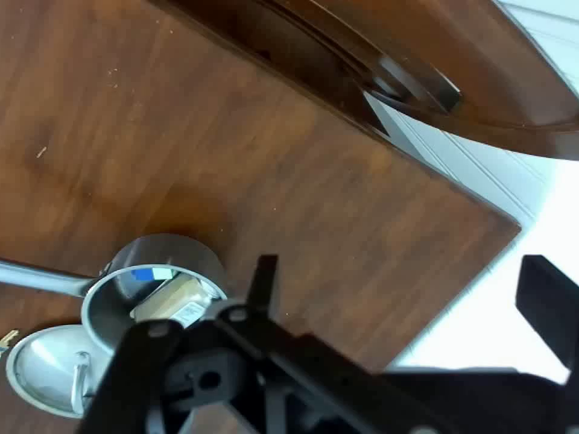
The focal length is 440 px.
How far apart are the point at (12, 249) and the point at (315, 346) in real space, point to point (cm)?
51.5
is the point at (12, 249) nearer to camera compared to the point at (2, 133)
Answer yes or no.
No
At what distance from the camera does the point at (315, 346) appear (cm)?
9.4
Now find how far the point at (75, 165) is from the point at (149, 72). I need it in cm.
12.6
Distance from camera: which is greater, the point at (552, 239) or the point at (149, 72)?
point at (552, 239)
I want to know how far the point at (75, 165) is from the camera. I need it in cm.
46.2
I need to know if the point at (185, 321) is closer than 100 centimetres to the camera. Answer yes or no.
Yes
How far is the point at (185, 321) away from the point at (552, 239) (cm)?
50.0
